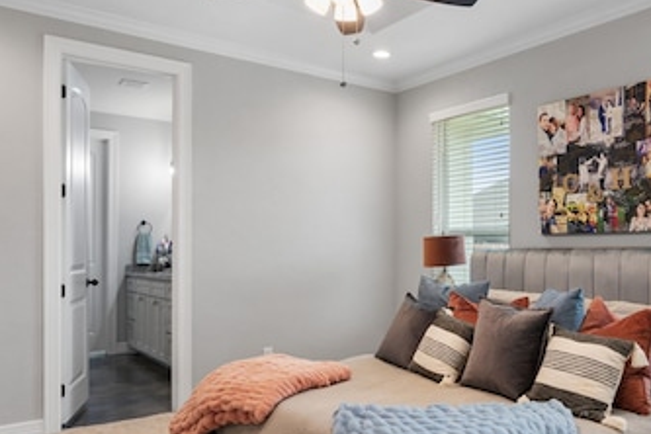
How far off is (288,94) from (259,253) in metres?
1.34

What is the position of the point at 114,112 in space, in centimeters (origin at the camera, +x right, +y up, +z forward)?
(-231, 117, 716)

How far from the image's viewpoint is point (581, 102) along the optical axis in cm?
357

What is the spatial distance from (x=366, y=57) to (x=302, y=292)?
2025mm

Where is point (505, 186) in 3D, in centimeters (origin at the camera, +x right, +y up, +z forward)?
(142, 24, 428)

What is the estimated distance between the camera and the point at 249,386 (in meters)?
2.66

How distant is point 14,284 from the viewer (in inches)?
155

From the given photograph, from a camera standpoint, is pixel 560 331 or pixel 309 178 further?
pixel 309 178

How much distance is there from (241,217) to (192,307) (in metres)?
0.78

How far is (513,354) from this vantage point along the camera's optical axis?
98.5 inches

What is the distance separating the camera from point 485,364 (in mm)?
2590

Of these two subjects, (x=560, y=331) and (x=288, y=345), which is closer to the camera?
(x=560, y=331)

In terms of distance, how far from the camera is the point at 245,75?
4.77 m

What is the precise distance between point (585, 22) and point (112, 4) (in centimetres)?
308

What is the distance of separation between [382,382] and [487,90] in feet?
8.72

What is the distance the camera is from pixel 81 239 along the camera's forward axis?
480 centimetres

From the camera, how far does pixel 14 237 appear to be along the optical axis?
3.95 metres

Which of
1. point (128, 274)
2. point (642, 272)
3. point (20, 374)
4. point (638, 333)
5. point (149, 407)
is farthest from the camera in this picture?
point (128, 274)

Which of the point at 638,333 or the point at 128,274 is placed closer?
the point at 638,333

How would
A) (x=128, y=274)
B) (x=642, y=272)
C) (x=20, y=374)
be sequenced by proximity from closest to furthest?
(x=642, y=272) < (x=20, y=374) < (x=128, y=274)

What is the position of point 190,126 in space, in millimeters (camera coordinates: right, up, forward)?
(-944, 658, 4516)

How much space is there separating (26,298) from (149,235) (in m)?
3.28

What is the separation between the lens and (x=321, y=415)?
2.23 meters
